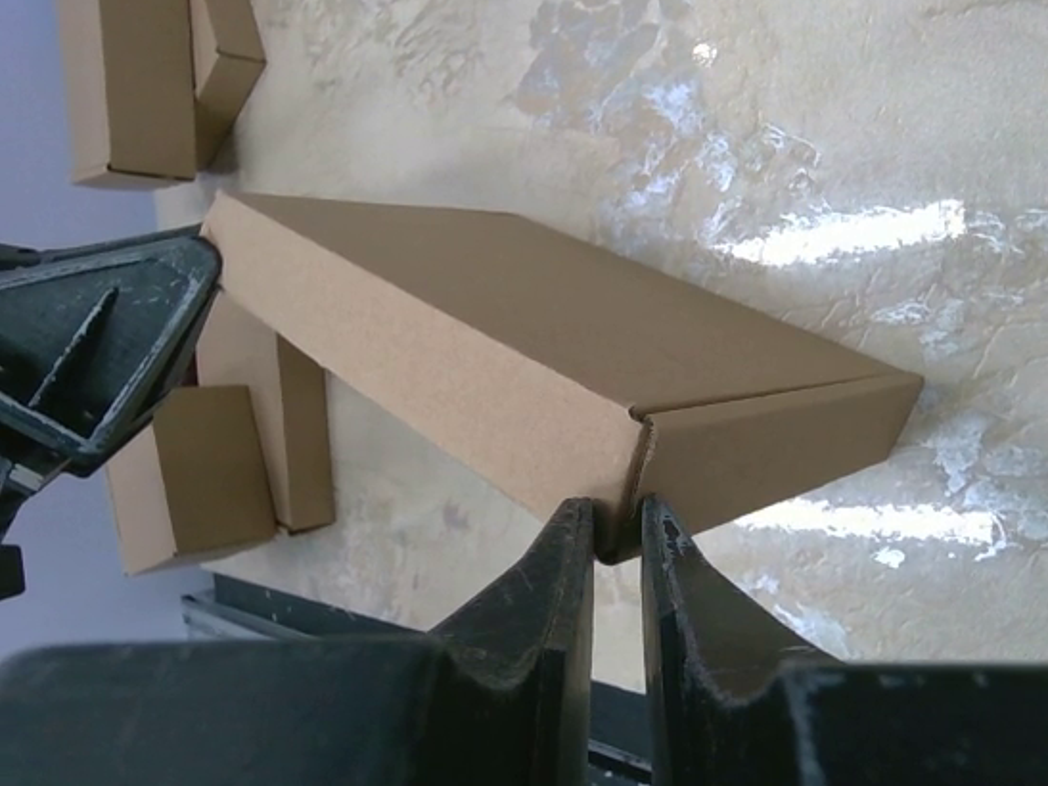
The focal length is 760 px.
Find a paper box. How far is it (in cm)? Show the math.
Position in the image: (230, 60)
Opposite edges: (194, 61), (263, 57)
Apparent size = √((263 − 194)² + (61 − 57)²) = 69 px
Physical size ≈ 4.4 cm
Depth = focal length × physical size / apparent size = 760 × 4.4 / 69 = 48.5 cm
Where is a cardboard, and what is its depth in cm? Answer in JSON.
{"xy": [186, 482], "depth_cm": 44.7}
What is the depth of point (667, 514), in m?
0.13
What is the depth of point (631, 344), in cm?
17.9
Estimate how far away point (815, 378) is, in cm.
19.3
